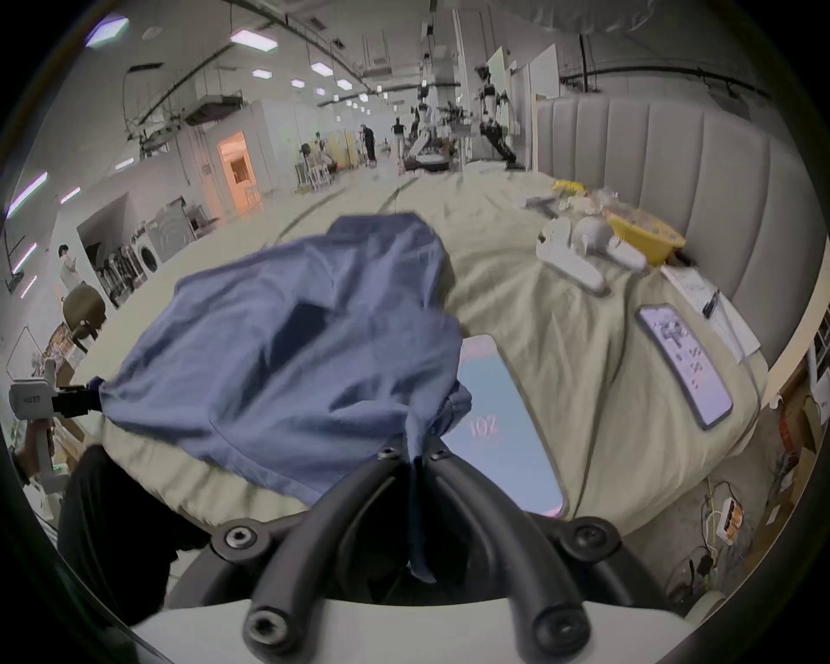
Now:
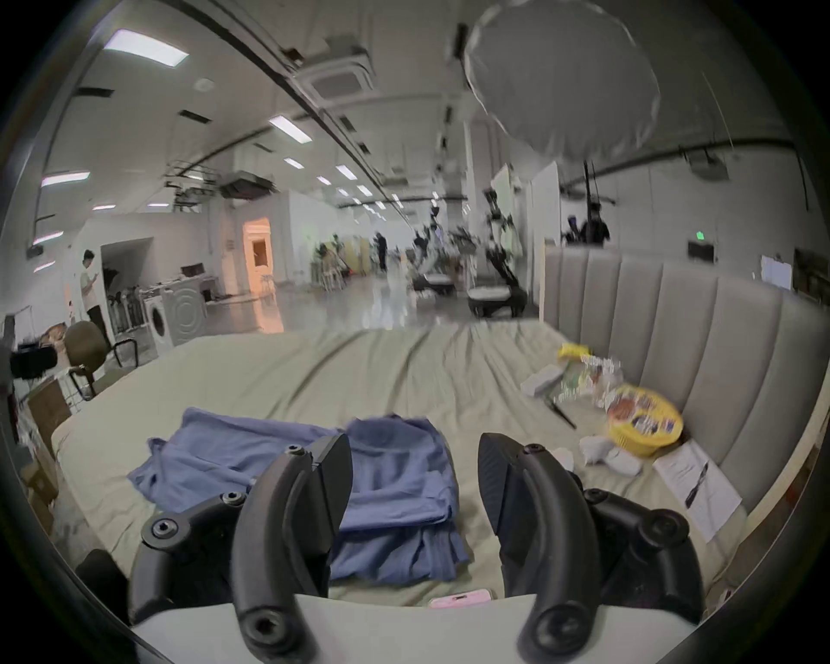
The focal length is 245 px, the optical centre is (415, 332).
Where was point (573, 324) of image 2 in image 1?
[567, 169]
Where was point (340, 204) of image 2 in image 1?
[319, 103]
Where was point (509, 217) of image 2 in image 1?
[503, 93]
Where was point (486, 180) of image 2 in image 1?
[480, 62]
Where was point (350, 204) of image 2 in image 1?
[330, 102]
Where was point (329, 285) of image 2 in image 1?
[316, 182]
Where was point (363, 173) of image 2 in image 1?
[341, 67]
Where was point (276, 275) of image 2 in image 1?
[259, 185]
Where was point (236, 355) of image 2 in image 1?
[226, 234]
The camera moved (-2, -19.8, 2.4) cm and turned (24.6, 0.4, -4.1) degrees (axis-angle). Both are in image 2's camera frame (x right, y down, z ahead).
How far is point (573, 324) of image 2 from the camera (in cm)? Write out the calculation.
Same point in image 1: (567, 169)
Lens distortion: too large to triangulate
Depth ≈ 78.1 cm
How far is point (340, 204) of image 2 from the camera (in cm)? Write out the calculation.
Same point in image 1: (319, 103)
Lens distortion: too large to triangulate
Depth ≈ 699.9 cm
